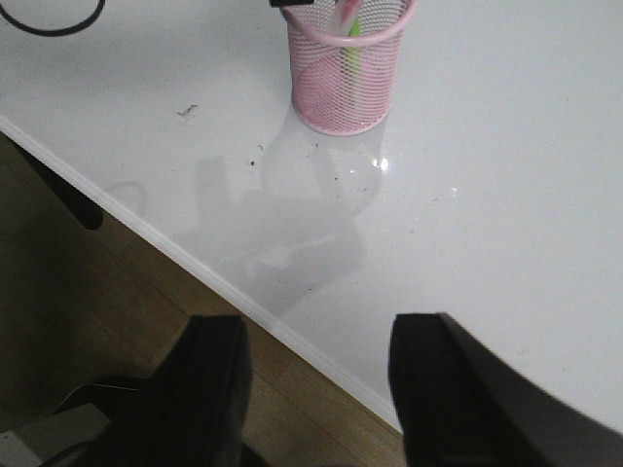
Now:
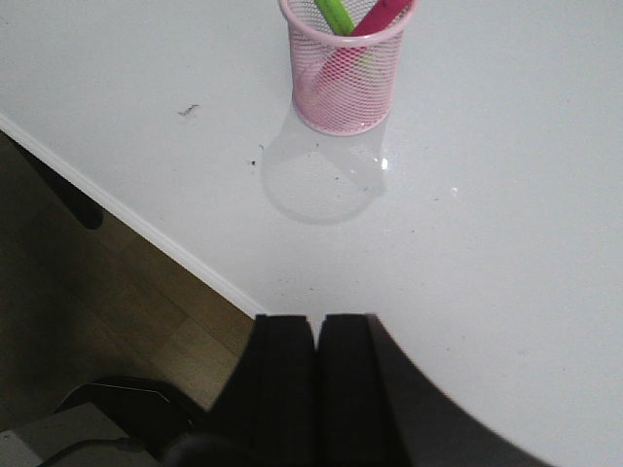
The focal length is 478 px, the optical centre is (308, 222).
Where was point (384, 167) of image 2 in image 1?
[384, 168]
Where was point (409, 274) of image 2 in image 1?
[408, 275]
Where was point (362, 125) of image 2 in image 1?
[362, 125]
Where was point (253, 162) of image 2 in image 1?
[252, 163]
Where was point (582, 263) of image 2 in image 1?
[582, 263]
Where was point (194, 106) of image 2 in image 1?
[193, 106]
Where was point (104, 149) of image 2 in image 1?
[103, 149]
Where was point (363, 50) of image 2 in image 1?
[363, 49]
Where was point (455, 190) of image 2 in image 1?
[454, 190]
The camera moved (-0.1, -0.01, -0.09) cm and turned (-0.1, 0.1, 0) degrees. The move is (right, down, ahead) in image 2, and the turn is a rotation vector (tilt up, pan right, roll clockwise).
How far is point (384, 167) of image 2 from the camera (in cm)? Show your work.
Match in image 1: (384, 168)
Lens distortion: small
With the camera's turn undone = (384, 168) rotated by (0.1, -0.1, 0) degrees = (383, 167)
Parallax in x = 383 - 384 = -1 px, too small to triangulate
Estimated depth: about 36.7 cm
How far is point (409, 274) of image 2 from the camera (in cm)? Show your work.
Match in image 1: (408, 275)
Lens distortion: small
With the camera's turn undone = (408, 275) rotated by (0.1, -0.1, 0) degrees = (407, 274)
Parallax in x = 407 - 409 = -2 px, too small to triangulate
Estimated depth: about 32.9 cm
